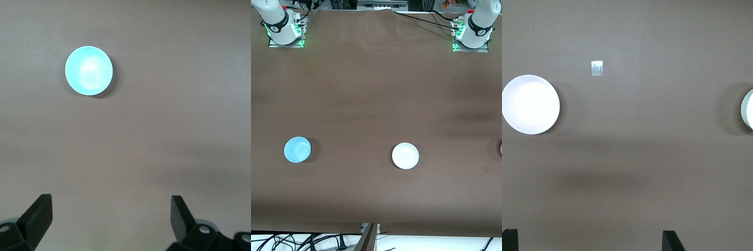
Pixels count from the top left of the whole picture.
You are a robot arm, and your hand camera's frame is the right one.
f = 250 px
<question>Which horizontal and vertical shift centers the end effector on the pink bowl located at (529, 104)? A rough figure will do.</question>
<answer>Translate 159 millimetres to the left and 113 millimetres up.</answer>
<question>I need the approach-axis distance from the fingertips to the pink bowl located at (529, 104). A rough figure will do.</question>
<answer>380 millimetres ahead.</answer>
